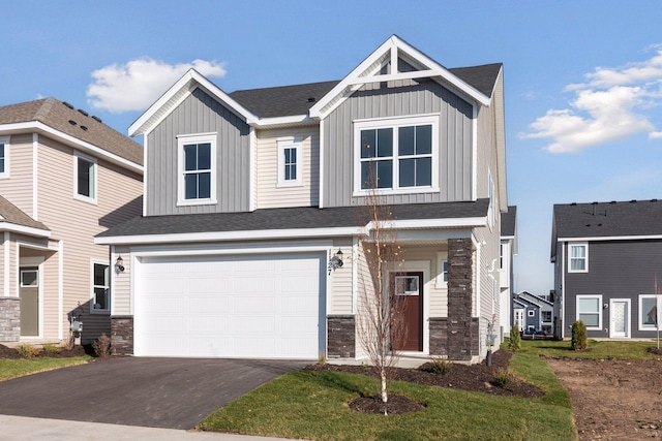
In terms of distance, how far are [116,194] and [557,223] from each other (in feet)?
78.6

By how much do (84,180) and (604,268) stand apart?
25.8 metres

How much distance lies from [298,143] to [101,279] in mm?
8524

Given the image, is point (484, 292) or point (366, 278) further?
point (484, 292)

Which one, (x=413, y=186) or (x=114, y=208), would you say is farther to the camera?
(x=114, y=208)

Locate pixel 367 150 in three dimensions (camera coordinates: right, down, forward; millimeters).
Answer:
(913, -1748, 16969)

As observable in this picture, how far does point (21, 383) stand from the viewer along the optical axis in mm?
13008

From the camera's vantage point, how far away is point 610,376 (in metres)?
18.5

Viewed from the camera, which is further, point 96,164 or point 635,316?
point 635,316

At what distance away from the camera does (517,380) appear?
1407cm

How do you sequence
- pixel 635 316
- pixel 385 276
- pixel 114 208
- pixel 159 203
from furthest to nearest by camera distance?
1. pixel 635 316
2. pixel 114 208
3. pixel 159 203
4. pixel 385 276

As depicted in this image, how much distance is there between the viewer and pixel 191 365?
1458 centimetres

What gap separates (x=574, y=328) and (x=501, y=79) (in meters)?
12.1

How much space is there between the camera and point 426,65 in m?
16.4

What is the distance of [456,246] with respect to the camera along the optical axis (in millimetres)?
15250

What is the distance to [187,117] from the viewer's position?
1833cm

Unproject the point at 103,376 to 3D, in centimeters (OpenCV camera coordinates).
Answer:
(-449, 309, 1351)

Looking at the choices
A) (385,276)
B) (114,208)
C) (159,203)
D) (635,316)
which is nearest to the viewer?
(385,276)

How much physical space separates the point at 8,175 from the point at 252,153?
7.22 m

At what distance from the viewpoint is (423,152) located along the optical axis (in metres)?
16.5

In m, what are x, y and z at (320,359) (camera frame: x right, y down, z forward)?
(-0.22, 2.88, 14.07)

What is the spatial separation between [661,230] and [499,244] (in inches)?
471

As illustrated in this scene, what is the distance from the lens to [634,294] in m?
33.8
